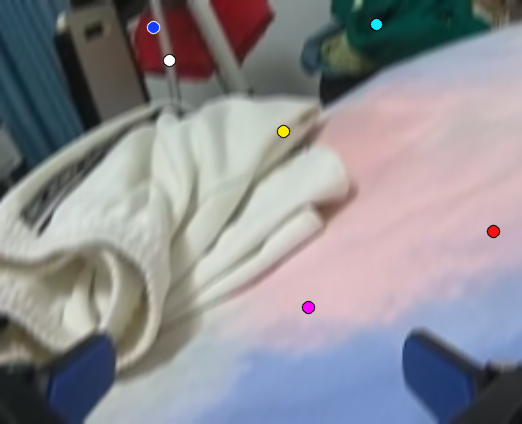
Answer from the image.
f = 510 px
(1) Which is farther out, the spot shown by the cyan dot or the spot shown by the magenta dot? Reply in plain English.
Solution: Farther: the spot shown by the cyan dot
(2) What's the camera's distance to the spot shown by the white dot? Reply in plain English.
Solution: 1.25 meters from the camera.
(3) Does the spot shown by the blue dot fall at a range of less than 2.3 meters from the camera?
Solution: yep
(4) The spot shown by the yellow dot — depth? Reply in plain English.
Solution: 0.52 meters.
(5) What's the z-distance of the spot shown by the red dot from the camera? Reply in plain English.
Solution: Looks like 0.32 meters.
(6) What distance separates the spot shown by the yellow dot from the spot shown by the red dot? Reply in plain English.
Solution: Roughly 0.26 meters.
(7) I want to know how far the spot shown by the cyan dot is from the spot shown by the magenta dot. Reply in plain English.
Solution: Around 1.15 meters, point to point.
